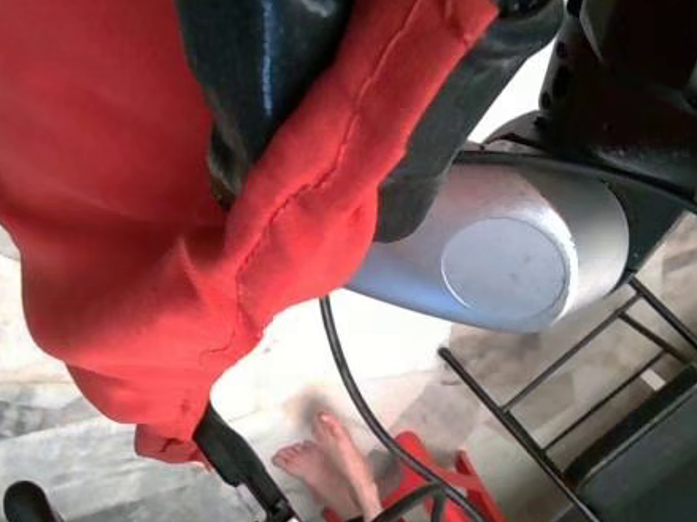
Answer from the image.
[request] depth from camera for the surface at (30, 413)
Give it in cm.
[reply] 114.9 cm
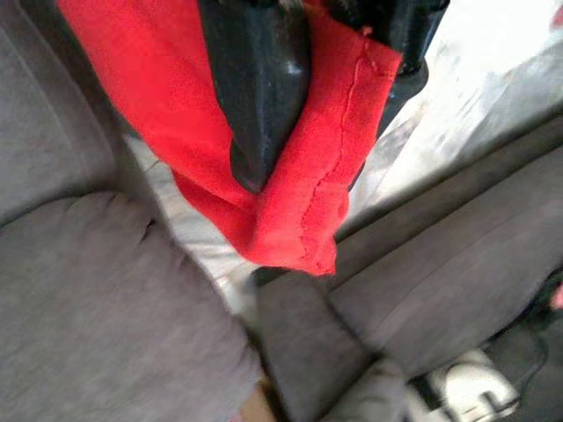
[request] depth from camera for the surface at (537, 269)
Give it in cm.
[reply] 92.8 cm
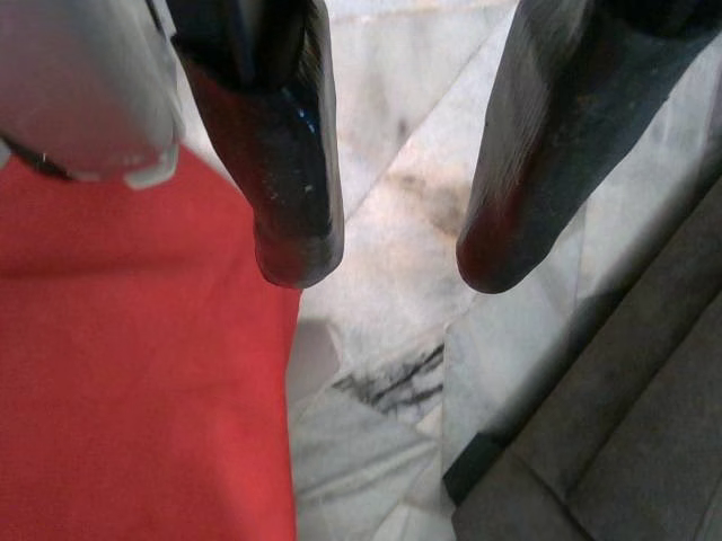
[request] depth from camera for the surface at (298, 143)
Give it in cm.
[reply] 5.8 cm
